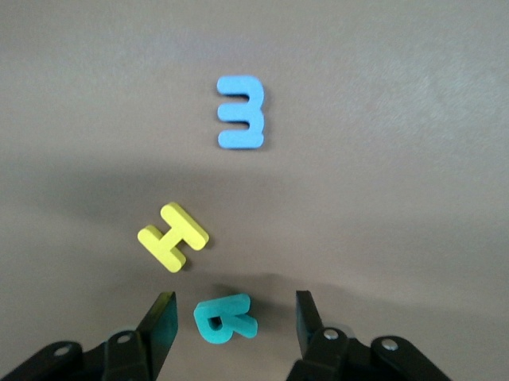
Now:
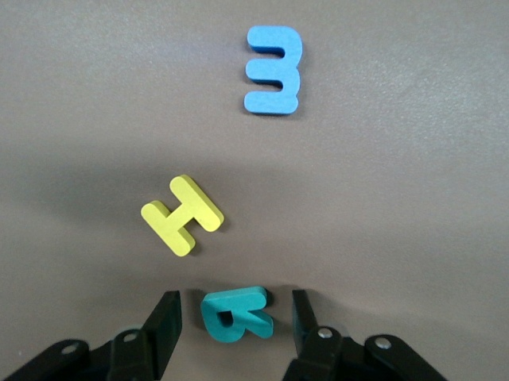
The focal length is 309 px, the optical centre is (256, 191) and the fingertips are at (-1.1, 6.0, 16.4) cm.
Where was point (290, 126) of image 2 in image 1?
[260, 156]
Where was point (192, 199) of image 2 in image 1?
[180, 224]
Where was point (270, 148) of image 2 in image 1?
[246, 171]
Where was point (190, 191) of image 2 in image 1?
[178, 217]
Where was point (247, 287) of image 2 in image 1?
[234, 295]
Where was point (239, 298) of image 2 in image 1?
[226, 304]
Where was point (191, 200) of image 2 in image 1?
[179, 224]
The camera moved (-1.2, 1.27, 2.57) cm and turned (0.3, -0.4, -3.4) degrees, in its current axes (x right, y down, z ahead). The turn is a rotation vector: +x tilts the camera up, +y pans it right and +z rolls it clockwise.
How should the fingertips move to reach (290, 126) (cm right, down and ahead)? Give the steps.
In image 1: (260, 156)
Lens distortion: small
Without the rotation = (260, 156) rotated by (-0.3, 0.4, 3.4) degrees = (264, 158)
Parallax in y = 158 − 126 = 32 px
Pixels from centre = 158 − 191 = -33 px
Depth = (focal length × move down − pixels from centre × move ahead) ÷ parallax = (309 × 1.27 − (-33) × 2.57) ÷ 32 = (392.43 − (-84.81)) ÷ 32 = 477.24 ÷ 32 = 14.9 cm
Right of the camera = (x − centre x) × depth ÷ focal length = (290 − 256) × 14.9 ÷ 309 = 1.6 cm
Down from the camera = (y − centre y) × depth ÷ focal length = (126 − 191) × 14.9 ÷ 309 = -3.1 cm
Offset = (right, down, depth) − fingertips = (1.6, -3.1, 14.9) − (-1.1, 6.0, 16.4) = (2.7, -9.1, -1.5) cm
Between the fingers? no
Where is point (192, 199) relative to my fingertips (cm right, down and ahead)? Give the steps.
In image 1: (180, 224)
Lens distortion: small
Without the rotation = (180, 224) rotated by (-0.3, 0.4, 3.4) degrees = (180, 221)
Parallax in y = 221 − 199 = 22 px
Pixels from centre = 221 − 191 = 30 px
Depth = (focal length × move down − pixels from centre × move ahead) ÷ parallax = (309 × 1.27 − 30 × 2.57) ÷ 22 = (392.43 − 77.1) ÷ 22 = 315.33 ÷ 22 = 14.3 cm
Right of the camera = (x − centre x) × depth ÷ focal length = (192 − 256) × 14.3 ÷ 309 = -3.0 cm
Down from the camera = (y − centre y) × depth ÷ focal length = (199 − 191) × 14.3 ÷ 309 = 0.4 cm
Offset = (right, down, depth) − fingertips = (-3.0, 0.4, 14.3) − (-1.1, 6.0, 16.4) = (-1.9, -5.6, -2.1) cm
Between the fingers? no
